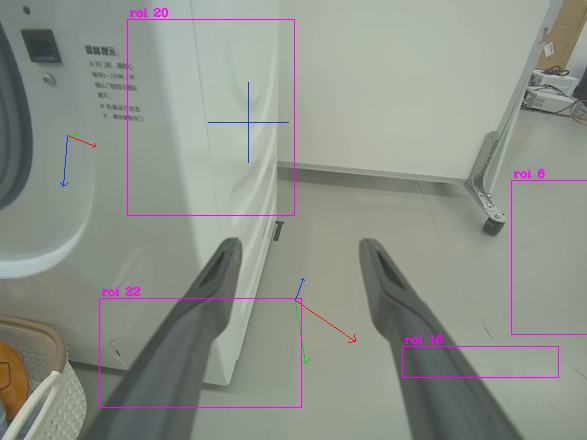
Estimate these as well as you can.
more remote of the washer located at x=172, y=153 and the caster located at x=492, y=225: The caster.
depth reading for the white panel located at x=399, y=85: 76.5 cm.
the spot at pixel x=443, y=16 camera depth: 68.0 cm.
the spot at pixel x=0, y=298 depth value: 33.6 cm.
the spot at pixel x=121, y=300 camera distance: 31.6 cm.
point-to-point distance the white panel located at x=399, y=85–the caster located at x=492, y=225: 43.4 cm.
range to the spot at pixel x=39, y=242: 30.2 cm.
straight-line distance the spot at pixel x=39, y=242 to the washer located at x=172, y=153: 21.1 cm.
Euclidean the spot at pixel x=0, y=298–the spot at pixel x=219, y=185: 30.8 cm.
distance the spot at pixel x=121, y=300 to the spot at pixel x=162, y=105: 22.5 cm.
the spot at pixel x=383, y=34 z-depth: 70.9 cm.
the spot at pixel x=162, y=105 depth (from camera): 19.8 cm.
